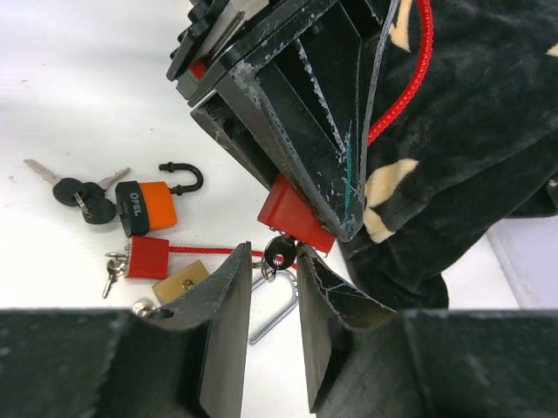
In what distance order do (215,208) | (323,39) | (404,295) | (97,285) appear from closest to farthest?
(323,39) < (97,285) < (215,208) < (404,295)

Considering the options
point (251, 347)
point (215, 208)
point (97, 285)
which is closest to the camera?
point (97, 285)

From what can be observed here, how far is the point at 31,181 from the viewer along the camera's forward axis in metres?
0.265

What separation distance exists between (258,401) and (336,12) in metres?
0.295

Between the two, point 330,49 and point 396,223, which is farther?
point 396,223

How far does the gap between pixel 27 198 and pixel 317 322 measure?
27.5cm

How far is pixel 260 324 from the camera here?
0.319 metres

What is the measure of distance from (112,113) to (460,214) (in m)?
0.362

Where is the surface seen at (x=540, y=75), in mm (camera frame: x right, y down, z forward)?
(251, -130, 324)

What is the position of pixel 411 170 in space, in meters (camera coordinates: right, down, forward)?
(0.127, -0.038, 0.325)

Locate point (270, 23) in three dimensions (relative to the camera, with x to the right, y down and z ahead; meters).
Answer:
(-0.002, -0.055, 0.099)

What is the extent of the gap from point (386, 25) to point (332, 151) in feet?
0.164

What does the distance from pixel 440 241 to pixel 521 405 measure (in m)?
0.371

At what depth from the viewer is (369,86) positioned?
13.2 cm

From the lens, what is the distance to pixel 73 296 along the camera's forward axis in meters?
0.252

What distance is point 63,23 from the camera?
1.072 ft

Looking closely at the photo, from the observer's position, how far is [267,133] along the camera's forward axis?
0.114 meters

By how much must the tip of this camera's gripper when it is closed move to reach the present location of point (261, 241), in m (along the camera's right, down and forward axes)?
(-0.016, 0.016, 0.203)

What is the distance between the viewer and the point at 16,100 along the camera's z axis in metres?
0.281

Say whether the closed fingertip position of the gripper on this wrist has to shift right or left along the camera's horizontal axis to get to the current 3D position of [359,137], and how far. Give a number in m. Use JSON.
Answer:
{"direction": "right", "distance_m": 0.034}

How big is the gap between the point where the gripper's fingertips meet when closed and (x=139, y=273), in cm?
16.1

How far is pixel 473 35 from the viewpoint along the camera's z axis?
12.24 inches

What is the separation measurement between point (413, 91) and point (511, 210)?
28.1 cm

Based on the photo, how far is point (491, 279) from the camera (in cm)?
54.2

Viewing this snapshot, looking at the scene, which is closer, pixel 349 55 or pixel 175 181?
pixel 349 55

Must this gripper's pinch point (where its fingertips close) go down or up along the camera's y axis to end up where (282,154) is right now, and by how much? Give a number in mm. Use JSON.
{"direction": "up", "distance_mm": 36}

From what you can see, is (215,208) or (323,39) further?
(215,208)
